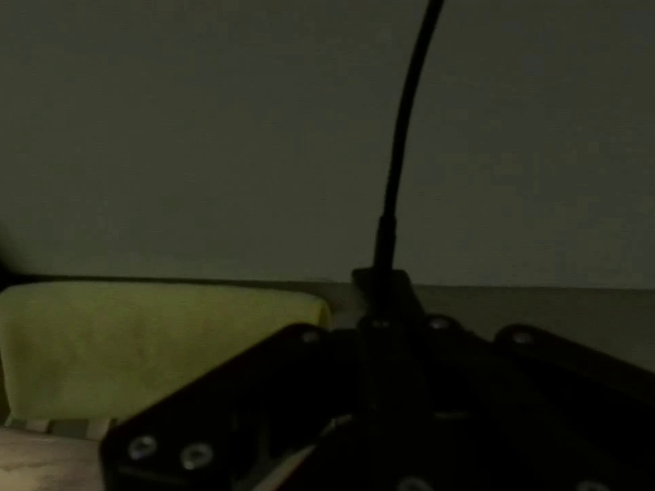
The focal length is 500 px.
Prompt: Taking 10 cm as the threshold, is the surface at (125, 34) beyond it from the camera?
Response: yes

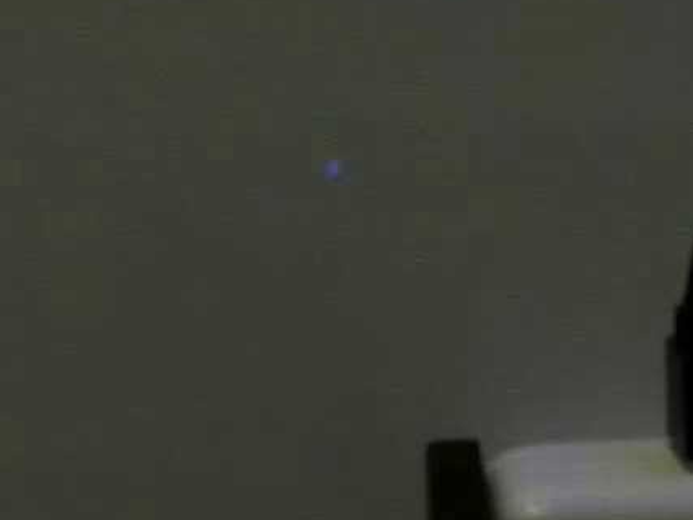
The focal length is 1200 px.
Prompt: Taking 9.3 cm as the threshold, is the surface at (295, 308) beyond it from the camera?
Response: yes

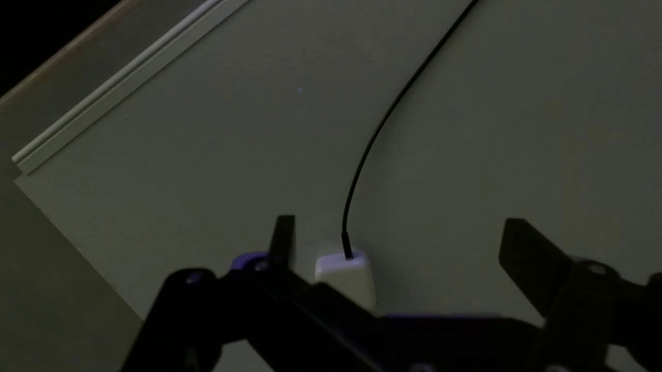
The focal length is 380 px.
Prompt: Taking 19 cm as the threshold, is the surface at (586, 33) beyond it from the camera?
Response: yes

